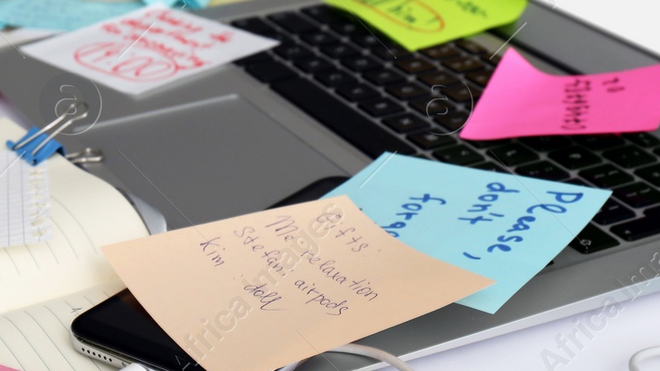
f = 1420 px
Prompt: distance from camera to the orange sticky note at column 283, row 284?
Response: 38.2 cm

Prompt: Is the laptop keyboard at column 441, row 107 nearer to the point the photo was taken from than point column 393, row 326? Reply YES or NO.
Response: NO

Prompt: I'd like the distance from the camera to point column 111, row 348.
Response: 37.0 cm

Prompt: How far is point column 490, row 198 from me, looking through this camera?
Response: 43.1 cm

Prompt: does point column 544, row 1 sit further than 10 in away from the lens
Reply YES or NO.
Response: YES

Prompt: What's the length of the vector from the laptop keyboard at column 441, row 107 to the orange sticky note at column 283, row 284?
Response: 14.7 cm

